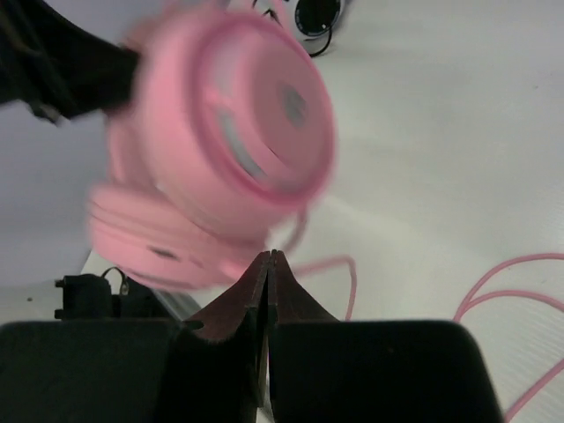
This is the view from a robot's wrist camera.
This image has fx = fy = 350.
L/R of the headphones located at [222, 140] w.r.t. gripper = left
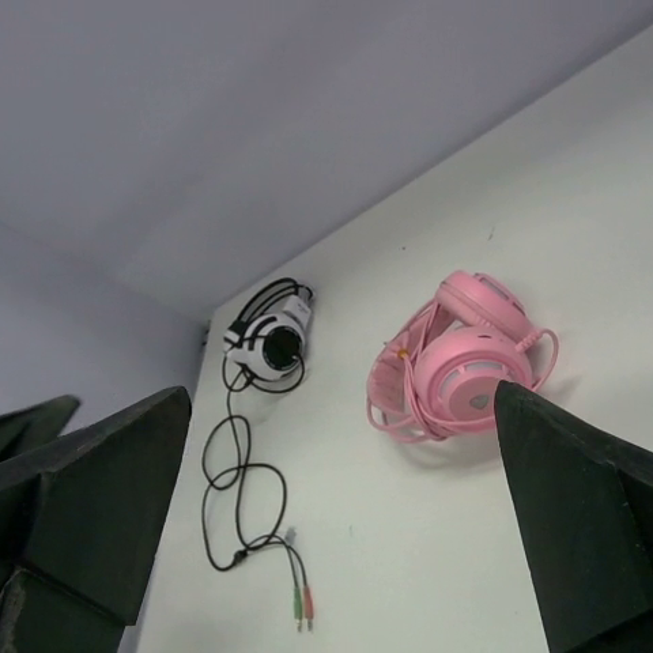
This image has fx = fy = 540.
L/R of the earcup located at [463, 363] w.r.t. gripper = right
